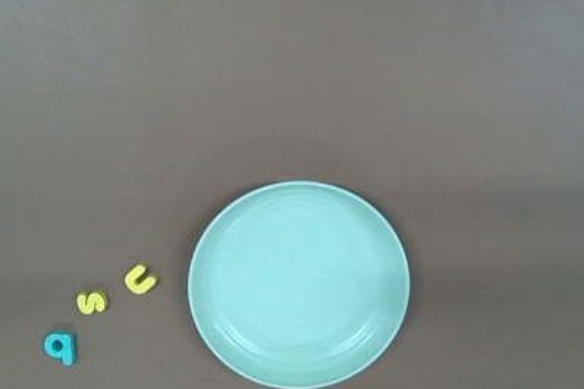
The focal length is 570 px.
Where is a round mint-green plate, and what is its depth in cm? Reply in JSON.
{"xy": [300, 270], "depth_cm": 52.7}
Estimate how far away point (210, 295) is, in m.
0.524
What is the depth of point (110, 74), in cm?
48.2
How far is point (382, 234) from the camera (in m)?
0.509
